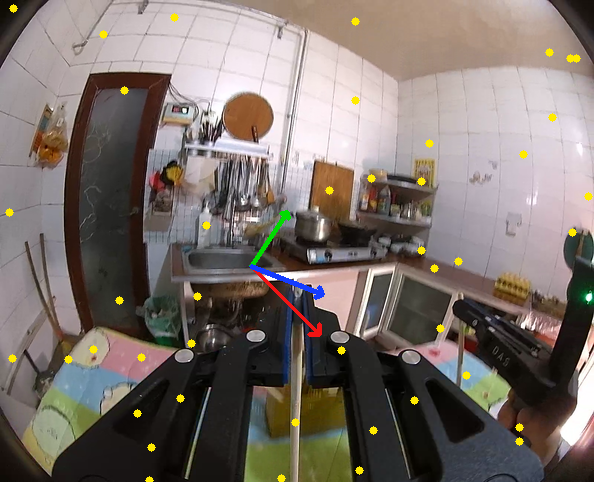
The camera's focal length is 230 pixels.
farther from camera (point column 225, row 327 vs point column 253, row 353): point column 225, row 327
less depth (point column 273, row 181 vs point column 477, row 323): point column 477, row 323
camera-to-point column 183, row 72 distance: 110.9 cm
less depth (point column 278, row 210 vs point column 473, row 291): point column 473, row 291
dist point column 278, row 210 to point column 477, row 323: 153.9 cm
